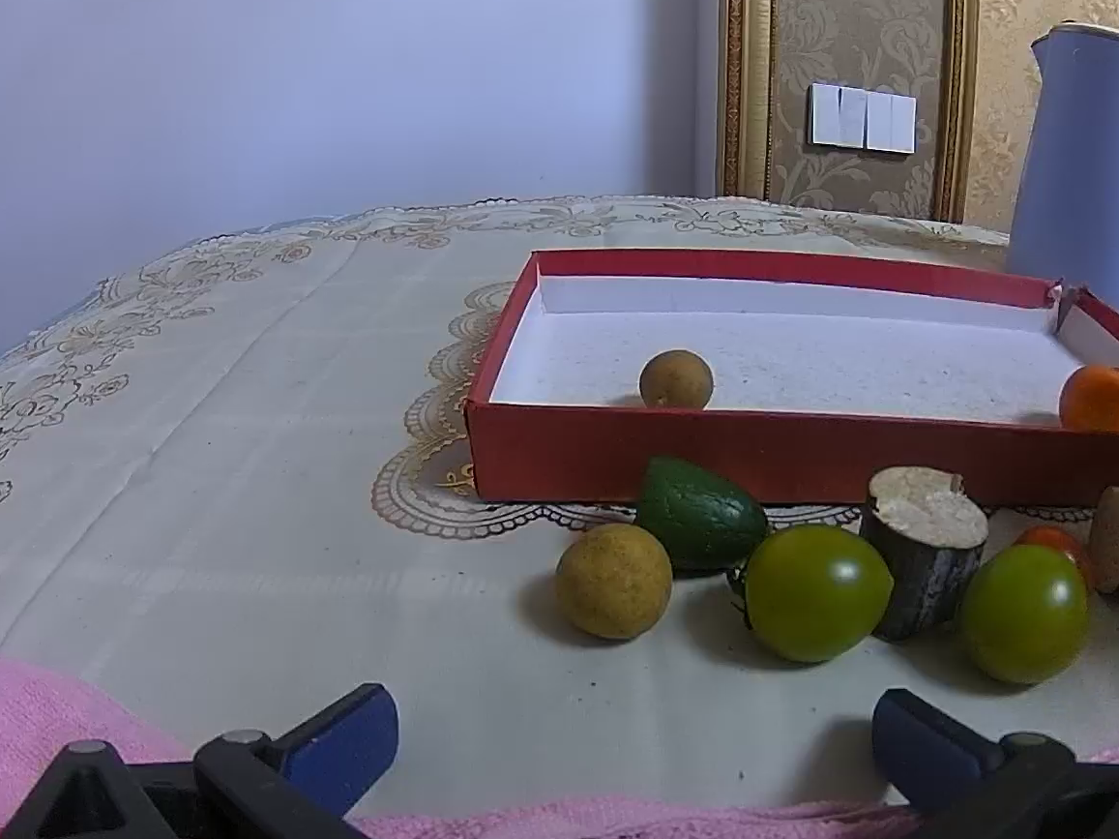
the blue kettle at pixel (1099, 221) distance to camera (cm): 42.2
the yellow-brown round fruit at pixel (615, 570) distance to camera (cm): 16.3
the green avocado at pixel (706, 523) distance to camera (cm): 18.3
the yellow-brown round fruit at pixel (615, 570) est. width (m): 0.028
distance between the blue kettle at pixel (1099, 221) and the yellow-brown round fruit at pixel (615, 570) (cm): 49.3
